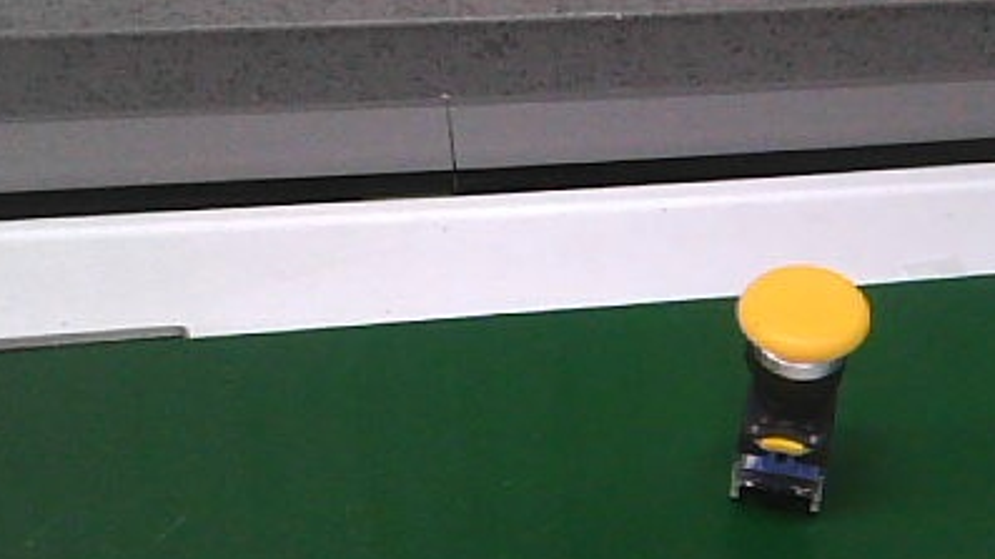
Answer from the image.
Is the yellow button at [803, 312] small enough across to fit a 90 mm opening? (yes/no) Answer: Yes.
